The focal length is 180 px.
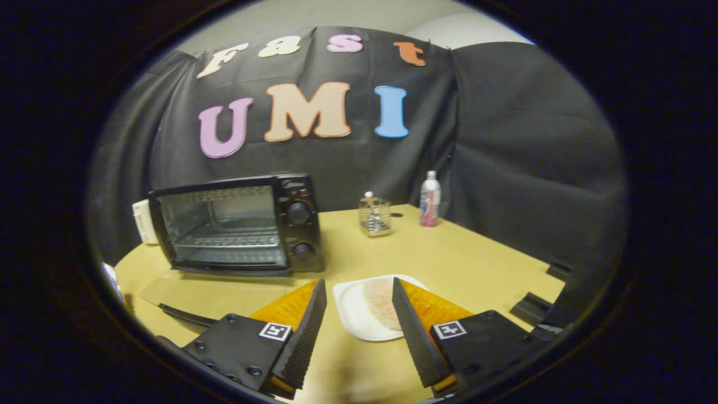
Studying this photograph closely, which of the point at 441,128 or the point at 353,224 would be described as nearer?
the point at 353,224

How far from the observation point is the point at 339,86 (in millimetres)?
614

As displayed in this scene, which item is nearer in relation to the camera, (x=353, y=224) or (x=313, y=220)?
(x=313, y=220)

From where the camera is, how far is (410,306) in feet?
0.31

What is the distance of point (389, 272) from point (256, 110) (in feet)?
2.68

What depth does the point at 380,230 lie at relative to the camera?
499 mm

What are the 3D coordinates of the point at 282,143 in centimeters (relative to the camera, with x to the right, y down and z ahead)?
(-32.1, -30.0, 64.0)

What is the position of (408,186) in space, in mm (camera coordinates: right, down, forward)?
(211, -127, 837)

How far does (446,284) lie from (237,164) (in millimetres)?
831

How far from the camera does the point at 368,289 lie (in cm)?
25.9

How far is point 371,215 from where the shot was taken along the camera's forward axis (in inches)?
19.34

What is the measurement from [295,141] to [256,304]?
0.66 metres

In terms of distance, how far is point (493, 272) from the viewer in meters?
0.27

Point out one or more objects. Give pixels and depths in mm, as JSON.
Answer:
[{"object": "tan table", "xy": [476, 264], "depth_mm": 316}, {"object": "toaster oven", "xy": [238, 225], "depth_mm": 423}]

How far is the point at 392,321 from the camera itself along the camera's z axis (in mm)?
188

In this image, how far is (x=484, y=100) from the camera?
0.56 metres

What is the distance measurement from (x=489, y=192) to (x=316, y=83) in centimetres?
95.5

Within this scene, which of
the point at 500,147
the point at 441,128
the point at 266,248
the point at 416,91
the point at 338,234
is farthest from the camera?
the point at 441,128
